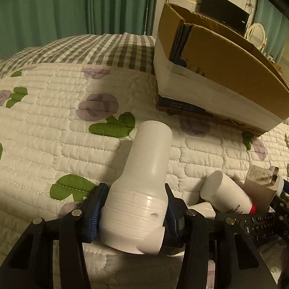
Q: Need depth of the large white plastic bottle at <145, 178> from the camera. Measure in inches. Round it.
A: 3 inches.
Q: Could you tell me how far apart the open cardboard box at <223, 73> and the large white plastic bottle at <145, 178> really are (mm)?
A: 106 millimeters.
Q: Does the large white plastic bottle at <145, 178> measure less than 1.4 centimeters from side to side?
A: Nope.
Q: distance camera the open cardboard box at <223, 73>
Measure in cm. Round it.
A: 8 centimeters.
